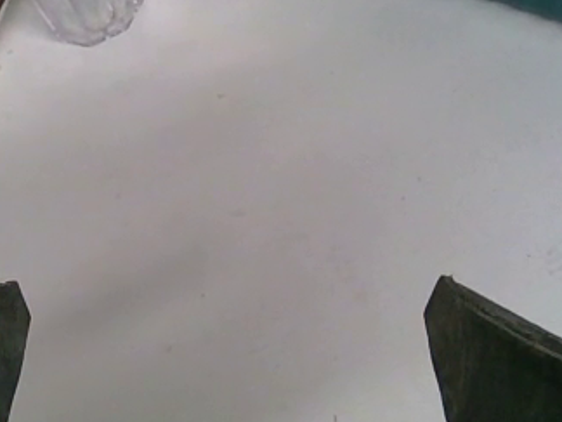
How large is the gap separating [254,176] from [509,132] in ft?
0.420

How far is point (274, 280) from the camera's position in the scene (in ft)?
1.079

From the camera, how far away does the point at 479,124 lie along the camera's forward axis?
0.358 metres

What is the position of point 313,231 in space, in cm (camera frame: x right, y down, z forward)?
(1.5, 1.0, 33.9)

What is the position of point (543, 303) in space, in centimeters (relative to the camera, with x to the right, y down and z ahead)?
(11.4, 4.0, 31.4)

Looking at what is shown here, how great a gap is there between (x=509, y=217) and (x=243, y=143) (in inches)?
5.34

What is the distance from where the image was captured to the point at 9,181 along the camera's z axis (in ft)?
1.205

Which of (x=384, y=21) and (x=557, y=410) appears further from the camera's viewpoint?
(x=384, y=21)

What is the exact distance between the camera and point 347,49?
0.387 metres

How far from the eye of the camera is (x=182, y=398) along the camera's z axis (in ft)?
1.005

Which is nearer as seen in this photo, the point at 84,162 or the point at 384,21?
the point at 84,162

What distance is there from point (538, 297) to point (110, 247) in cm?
20.3

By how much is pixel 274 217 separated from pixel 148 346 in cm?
8.9

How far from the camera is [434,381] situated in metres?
0.303

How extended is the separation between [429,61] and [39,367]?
25.8 centimetres

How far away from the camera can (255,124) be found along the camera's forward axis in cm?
37.0

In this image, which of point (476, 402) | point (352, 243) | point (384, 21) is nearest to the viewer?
point (476, 402)

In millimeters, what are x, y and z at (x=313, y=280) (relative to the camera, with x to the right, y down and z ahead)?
(14, 33, 328)

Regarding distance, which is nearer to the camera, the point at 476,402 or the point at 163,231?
the point at 476,402

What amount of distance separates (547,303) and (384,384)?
80 millimetres

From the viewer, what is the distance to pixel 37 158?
1.222 feet

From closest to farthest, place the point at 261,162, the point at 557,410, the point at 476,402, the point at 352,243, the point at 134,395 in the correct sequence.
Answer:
the point at 557,410 < the point at 476,402 < the point at 134,395 < the point at 352,243 < the point at 261,162

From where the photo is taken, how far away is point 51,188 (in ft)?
1.189
